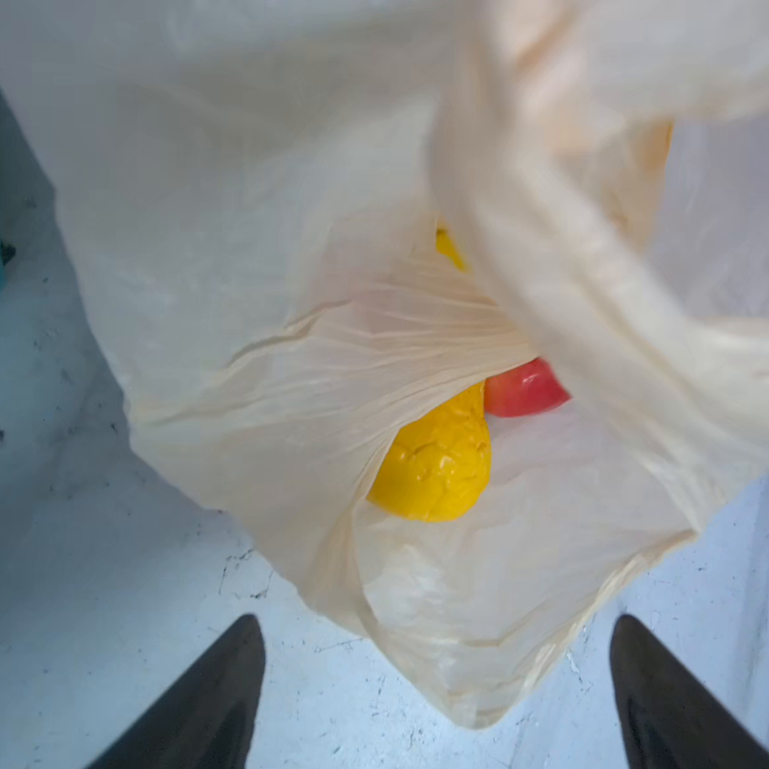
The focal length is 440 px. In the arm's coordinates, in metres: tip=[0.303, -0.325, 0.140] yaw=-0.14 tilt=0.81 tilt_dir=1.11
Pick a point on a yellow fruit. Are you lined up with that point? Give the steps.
Yellow fruit: pixel (438, 465)
Spot straight below the gripper: (353, 584)
Offset right in the picture ~ 0.020 m
Offset up in the picture ~ 0.043 m
Picture right, in the arm's axes = (cos(yaw), sin(yaw)) = (cos(-0.14), sin(-0.14)) = (0.990, -0.140)
Picture up, in the arm's axes = (-sin(yaw), cos(yaw)) = (0.140, 0.990)
Move = offset right * picture right + offset up * picture up = 0.020 * (0.990, -0.140) + 0.043 * (0.140, 0.990) = (0.026, 0.040) m
New position = tip + move = (0.303, -0.325) + (0.026, 0.040) = (0.329, -0.285) m
Length of the move = sqrt(0.026**2 + 0.040**2) = 0.048 m
Lined up (within 0.02 m)? 0.048 >= 0.02, so no
